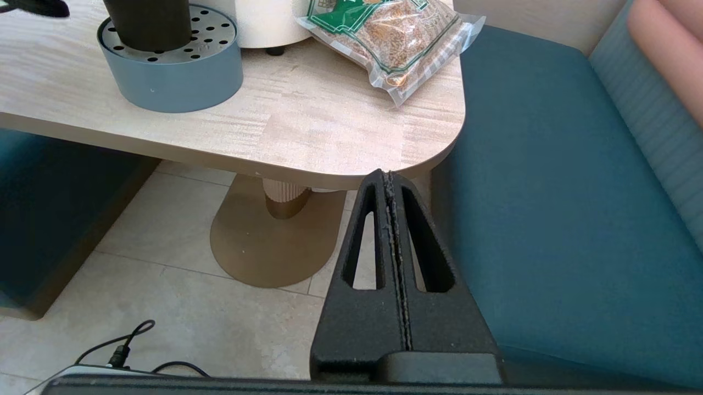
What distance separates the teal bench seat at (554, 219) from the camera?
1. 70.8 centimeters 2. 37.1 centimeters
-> 1.
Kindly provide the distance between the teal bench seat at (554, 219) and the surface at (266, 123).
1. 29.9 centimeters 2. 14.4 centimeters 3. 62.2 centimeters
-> 3.
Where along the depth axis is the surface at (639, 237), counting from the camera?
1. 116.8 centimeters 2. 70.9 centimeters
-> 2.
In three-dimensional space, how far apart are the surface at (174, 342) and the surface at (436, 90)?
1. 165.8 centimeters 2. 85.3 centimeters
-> 2.
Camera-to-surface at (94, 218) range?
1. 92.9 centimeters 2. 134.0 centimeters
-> 1.
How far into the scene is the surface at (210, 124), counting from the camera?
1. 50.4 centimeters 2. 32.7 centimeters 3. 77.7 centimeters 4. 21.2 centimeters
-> 2.
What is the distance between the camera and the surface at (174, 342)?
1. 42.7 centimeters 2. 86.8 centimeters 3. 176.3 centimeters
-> 2.
